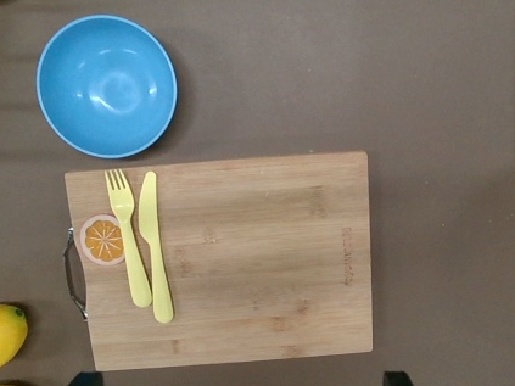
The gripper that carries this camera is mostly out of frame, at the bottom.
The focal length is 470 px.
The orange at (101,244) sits forty centimetres from the gripper's fingertips.
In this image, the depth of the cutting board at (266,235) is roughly fifty-three centimetres.
